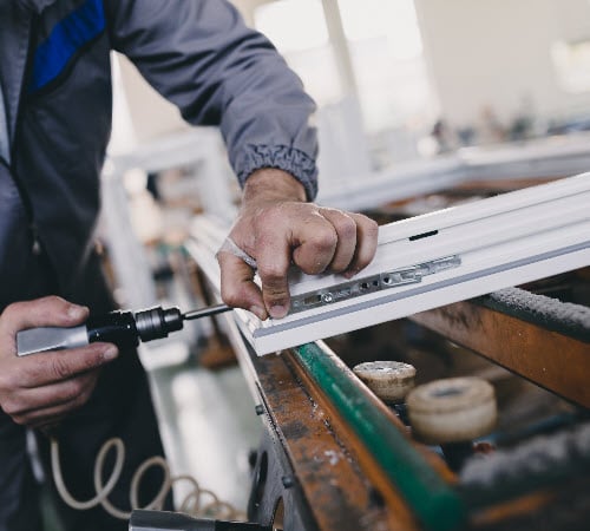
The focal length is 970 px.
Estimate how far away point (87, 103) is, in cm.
129.2
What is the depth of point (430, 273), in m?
0.916
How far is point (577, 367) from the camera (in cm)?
84.3
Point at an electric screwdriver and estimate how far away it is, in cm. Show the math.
Pixel: (111, 328)
Edge pixels: (17, 345), (229, 309)
Size in pixels = √((229 − 17)² + (345 − 309)²) = 215 px
Physical size ≈ 22.1 cm
Depth = focal length × physical size / size in pixels = 970 × 22.1 / 215 = 99.7 cm
